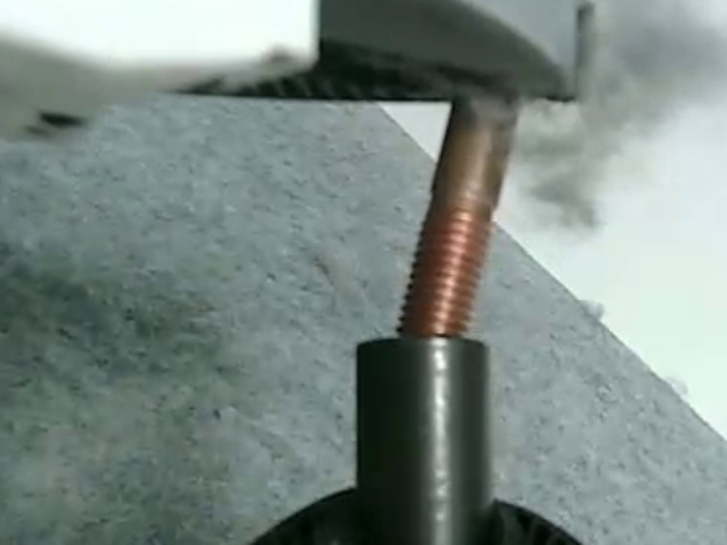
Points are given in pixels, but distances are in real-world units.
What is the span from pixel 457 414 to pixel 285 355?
8.42 inches

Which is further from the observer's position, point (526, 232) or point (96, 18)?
point (526, 232)

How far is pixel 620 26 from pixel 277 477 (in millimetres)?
336

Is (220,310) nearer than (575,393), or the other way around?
(220,310)

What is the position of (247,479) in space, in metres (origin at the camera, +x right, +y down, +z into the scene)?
(-0.033, 0.060, 0.258)

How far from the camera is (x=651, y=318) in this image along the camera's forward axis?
468 mm

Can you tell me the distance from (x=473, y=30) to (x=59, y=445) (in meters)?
0.177

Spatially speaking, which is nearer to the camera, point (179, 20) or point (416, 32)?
point (179, 20)

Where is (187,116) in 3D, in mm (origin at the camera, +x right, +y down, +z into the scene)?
(-80, -71, 431)

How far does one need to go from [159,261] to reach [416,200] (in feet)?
0.638

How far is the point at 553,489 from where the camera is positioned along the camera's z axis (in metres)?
0.330

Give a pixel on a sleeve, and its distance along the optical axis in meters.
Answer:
(424, 467), 0.104 meters

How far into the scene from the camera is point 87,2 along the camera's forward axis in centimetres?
7.3

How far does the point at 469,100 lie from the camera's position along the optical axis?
13.4 cm

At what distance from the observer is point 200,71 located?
0.082 metres

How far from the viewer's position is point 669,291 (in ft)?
1.514

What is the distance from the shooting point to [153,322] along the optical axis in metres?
0.296

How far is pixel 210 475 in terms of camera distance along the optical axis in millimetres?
252
